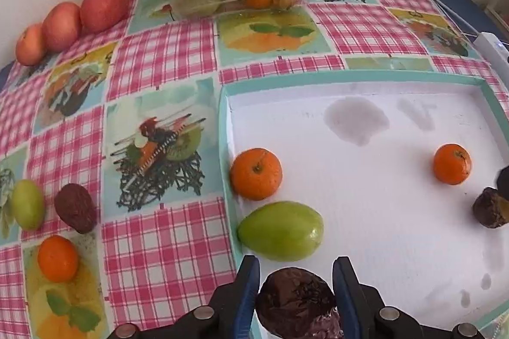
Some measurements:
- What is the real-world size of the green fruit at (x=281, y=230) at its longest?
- 2.1 inches
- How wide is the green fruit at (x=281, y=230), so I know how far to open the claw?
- 1.5 inches
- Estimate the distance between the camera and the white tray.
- 8.0 inches
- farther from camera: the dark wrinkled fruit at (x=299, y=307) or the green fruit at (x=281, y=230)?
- the green fruit
